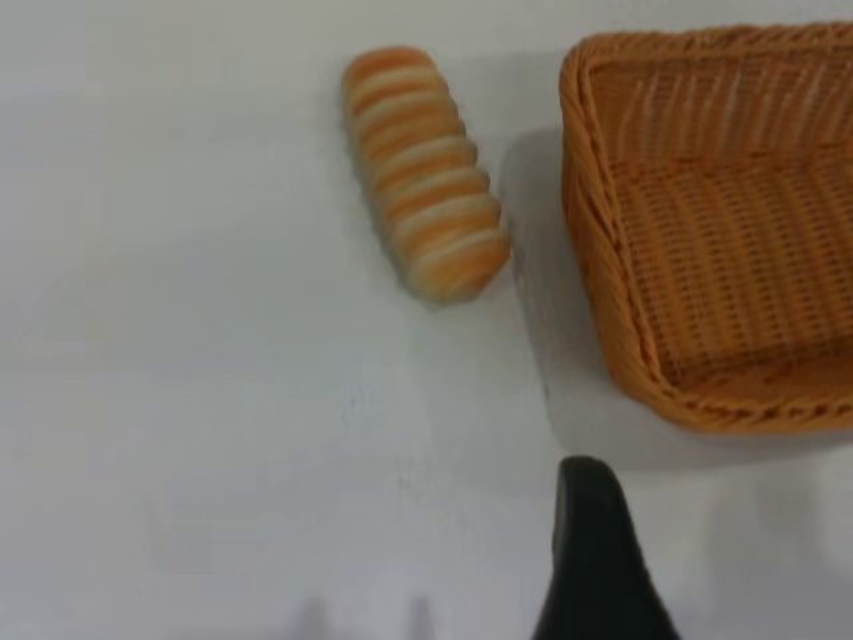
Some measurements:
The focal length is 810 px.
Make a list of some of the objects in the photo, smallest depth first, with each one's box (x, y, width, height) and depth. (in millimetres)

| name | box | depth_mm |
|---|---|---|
| bread loaf | [341, 47, 169, 254] | 416 |
| brown wicker basket | [560, 24, 293, 409] | 490 |

